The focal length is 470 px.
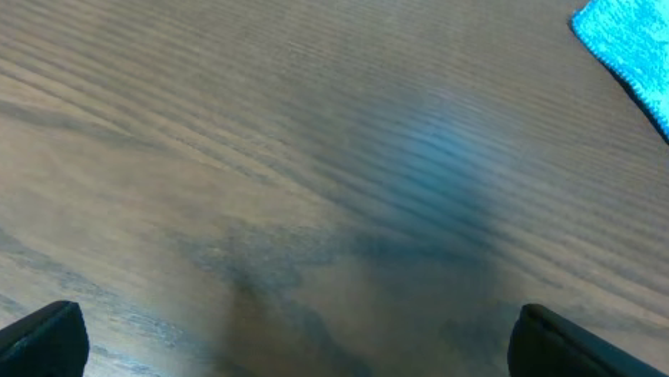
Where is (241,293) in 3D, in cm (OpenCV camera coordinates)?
(-3.9, 4.3, 19.1)

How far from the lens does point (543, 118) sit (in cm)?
24.8

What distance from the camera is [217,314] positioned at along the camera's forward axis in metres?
0.19

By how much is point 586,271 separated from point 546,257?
0.060 ft

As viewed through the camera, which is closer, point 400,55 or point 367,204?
point 367,204

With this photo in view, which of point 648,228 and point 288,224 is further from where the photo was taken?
point 648,228

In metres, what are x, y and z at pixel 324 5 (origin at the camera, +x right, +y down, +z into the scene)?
(-0.006, -0.103, 0.258)

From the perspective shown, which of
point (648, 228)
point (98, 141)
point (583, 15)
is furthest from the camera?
point (583, 15)

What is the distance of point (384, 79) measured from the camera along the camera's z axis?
24.3cm

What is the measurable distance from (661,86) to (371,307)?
20.3cm

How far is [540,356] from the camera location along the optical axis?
89 mm

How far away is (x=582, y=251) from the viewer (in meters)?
0.22

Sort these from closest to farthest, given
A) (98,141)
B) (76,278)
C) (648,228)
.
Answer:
(76,278), (98,141), (648,228)

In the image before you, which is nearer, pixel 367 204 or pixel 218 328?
pixel 218 328

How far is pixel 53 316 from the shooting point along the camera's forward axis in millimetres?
82

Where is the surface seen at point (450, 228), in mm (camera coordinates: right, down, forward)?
(52, 18, 216)

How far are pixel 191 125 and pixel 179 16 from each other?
0.225 feet

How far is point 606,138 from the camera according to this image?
0.816ft

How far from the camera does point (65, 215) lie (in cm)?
19.1

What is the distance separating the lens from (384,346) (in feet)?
0.63

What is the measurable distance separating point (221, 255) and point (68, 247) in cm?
6.4

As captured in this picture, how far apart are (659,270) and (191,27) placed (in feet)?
0.83

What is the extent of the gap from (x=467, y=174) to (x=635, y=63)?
126 millimetres
